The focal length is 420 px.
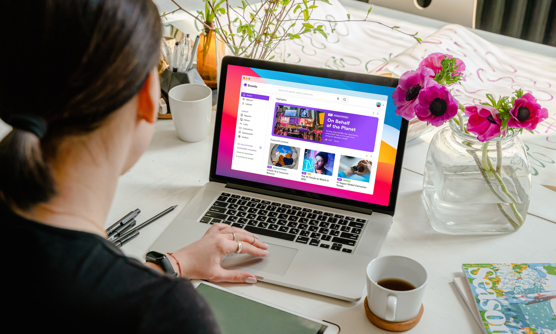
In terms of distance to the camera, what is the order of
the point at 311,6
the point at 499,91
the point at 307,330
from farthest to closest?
1. the point at 499,91
2. the point at 311,6
3. the point at 307,330

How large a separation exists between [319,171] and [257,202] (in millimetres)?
150

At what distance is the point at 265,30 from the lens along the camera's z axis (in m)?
1.13

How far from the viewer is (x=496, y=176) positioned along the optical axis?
79 cm

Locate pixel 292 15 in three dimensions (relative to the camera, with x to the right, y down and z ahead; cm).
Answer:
(8, -79, 218)

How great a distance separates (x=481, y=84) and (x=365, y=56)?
453 mm

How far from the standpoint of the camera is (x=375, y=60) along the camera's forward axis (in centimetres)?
167

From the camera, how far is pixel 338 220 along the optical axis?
86 cm

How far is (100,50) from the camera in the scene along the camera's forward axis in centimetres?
39

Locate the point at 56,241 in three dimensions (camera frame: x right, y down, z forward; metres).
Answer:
(-0.21, 0.07, 0.39)

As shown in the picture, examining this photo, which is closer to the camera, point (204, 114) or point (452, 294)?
point (452, 294)

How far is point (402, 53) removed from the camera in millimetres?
1539

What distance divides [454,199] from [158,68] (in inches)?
33.7

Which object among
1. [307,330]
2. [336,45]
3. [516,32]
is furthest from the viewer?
[516,32]

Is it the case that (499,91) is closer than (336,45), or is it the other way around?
(499,91)

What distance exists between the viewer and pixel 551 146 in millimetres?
1180

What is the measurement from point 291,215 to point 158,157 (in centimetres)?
44

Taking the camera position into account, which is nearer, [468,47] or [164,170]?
[164,170]

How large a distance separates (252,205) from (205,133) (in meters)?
0.37

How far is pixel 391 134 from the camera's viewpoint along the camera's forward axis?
84cm

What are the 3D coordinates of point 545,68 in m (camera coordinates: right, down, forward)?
(0.99, -0.37, 1.56)

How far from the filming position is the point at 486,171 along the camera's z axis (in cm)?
79

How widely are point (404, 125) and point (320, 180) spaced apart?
20 centimetres
